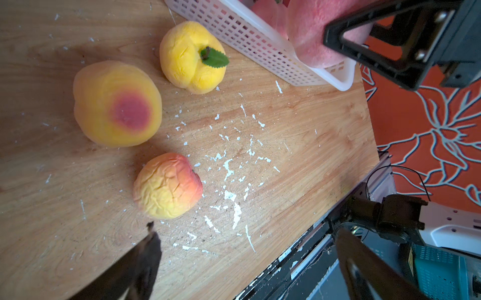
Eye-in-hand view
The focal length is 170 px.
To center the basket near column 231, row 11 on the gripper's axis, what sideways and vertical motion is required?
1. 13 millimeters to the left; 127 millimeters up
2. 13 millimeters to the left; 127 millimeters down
1.
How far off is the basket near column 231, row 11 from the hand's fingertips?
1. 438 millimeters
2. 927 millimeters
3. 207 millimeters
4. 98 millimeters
3.
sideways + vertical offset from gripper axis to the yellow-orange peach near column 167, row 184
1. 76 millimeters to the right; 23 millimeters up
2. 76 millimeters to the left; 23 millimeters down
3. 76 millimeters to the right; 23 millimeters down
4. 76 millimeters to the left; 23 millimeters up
2.
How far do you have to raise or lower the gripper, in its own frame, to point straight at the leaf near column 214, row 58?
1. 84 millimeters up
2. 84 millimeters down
1.
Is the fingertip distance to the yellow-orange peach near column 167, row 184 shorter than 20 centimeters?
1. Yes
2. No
1.
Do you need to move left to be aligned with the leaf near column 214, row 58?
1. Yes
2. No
1.
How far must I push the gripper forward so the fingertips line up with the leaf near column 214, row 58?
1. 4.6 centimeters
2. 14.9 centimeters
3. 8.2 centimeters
2.
